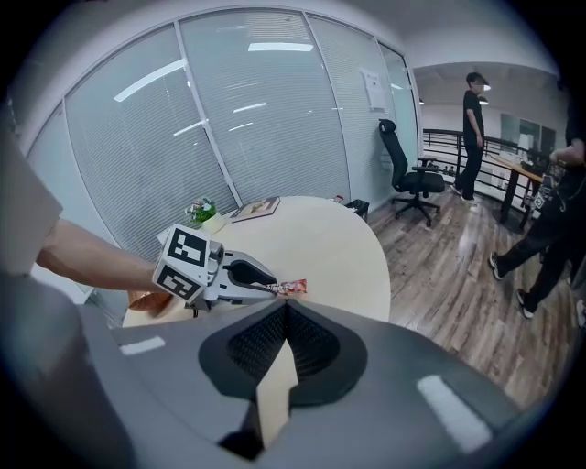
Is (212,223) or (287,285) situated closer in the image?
(287,285)

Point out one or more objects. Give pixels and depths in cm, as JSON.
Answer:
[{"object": "snack bar", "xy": [287, 288], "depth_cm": 22.9}]

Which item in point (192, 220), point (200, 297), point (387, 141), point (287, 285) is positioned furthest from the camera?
point (387, 141)

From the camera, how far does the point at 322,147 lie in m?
1.061

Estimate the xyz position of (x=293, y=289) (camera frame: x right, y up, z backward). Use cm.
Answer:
(0.2, -9.6, -22.5)

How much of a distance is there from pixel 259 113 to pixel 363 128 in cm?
105.0

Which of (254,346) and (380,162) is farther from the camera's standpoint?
(380,162)

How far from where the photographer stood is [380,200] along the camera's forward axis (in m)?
1.662

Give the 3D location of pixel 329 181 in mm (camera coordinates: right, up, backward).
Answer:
(345, 474, -1223)

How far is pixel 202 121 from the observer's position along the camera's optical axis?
25.57 inches

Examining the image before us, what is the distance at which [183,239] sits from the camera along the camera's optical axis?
156mm

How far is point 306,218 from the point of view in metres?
0.491

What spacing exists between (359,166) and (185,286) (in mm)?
1626

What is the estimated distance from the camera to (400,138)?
1410 mm

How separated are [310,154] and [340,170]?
361 millimetres

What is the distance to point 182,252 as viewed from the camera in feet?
0.473

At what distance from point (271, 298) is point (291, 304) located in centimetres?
13.8

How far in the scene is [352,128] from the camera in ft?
3.580
